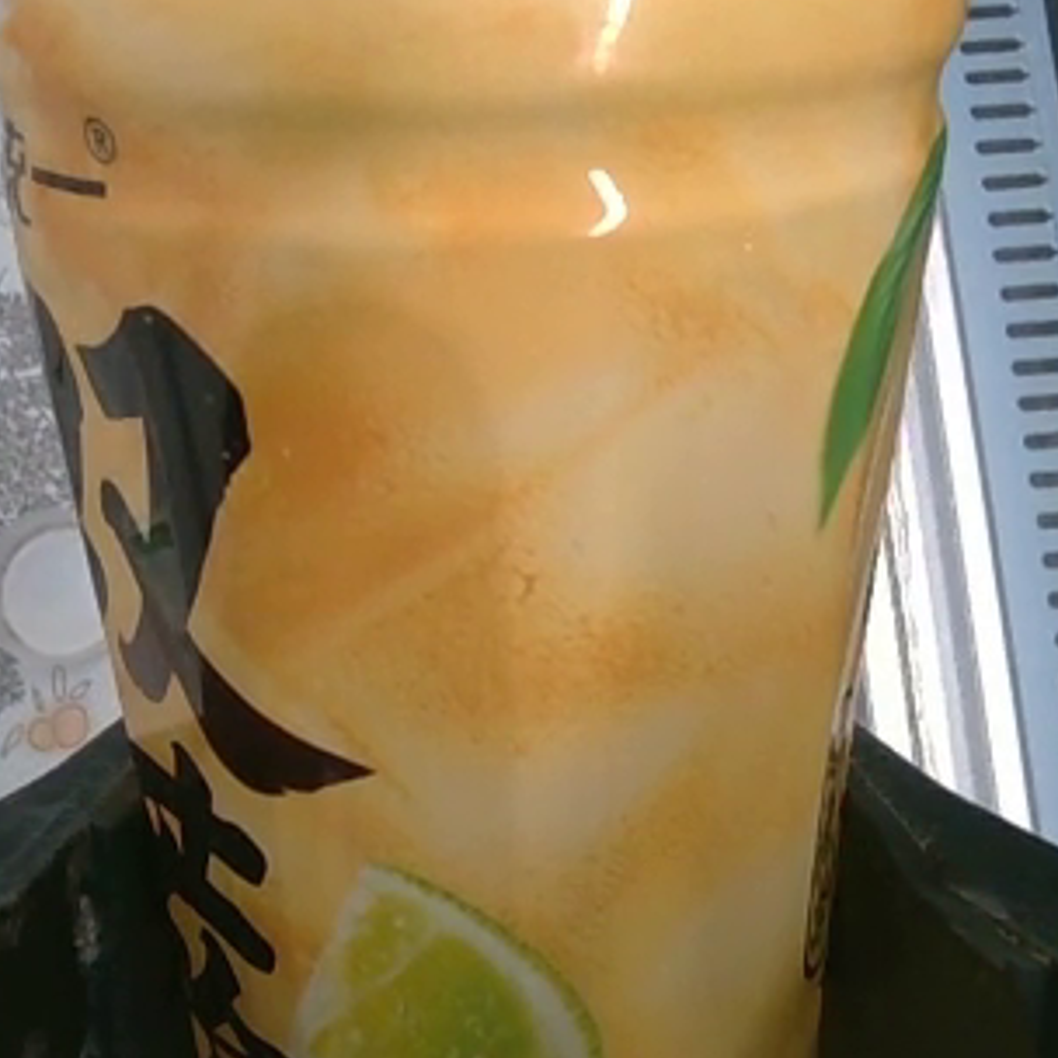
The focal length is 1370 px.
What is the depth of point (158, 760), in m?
0.090
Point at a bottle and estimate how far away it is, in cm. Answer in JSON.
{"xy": [461, 57], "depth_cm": 6.0}
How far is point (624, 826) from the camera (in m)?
0.079
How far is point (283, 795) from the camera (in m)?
0.081
